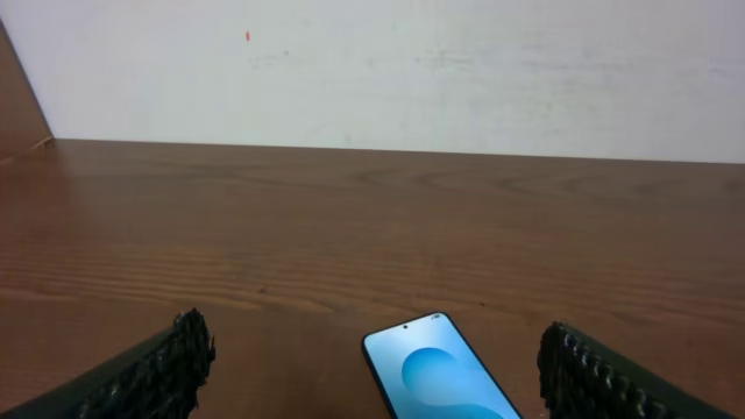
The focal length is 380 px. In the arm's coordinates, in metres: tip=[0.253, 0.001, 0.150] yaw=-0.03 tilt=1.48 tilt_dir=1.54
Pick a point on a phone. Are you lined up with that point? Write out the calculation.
Phone: pixel (438, 384)
Where the gripper would land if lowered straight down: below the picture
Offset right in the picture ~ 0.047 m
Offset up in the picture ~ 0.093 m
Picture right, in the arm's axes = (cos(yaw), sin(yaw)) = (cos(-0.03), sin(-0.03)) = (1.000, -0.030)
Picture up, in the arm's axes = (-sin(yaw), cos(yaw)) = (0.030, 1.000)
Move = offset right * picture right + offset up * picture up = 0.047 * (1.000, -0.030) + 0.093 * (0.030, 1.000) = (0.050, 0.092) m
New position = tip + move = (0.253, 0.001) + (0.050, 0.092) = (0.303, 0.093) m
Length of the move = sqrt(0.050**2 + 0.092**2) = 0.105 m
Lined up (within 0.02 m)? 0.105 >= 0.02, so no
